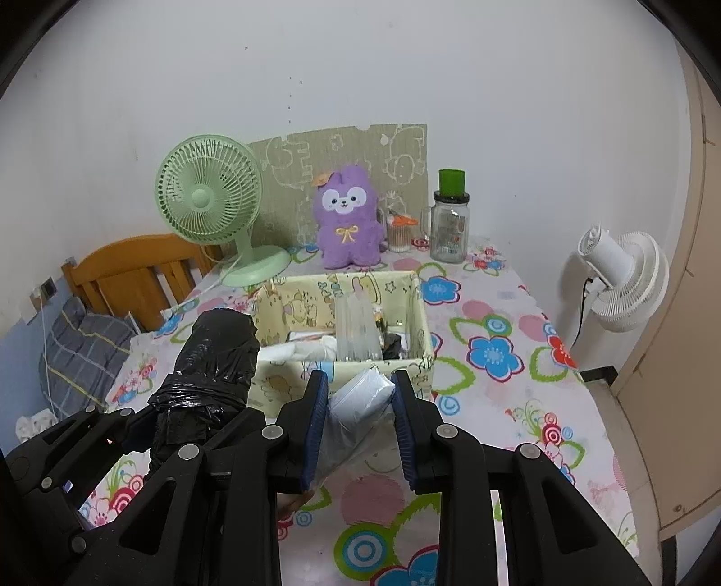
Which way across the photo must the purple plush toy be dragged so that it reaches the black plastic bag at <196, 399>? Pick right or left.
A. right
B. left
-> B
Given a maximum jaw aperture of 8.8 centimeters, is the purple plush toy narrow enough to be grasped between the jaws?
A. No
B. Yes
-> A
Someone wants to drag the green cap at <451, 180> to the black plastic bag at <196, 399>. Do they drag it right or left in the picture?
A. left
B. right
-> A
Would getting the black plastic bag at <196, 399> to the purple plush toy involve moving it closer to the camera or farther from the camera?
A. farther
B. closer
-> A
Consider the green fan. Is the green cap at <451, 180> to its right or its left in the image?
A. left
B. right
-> B
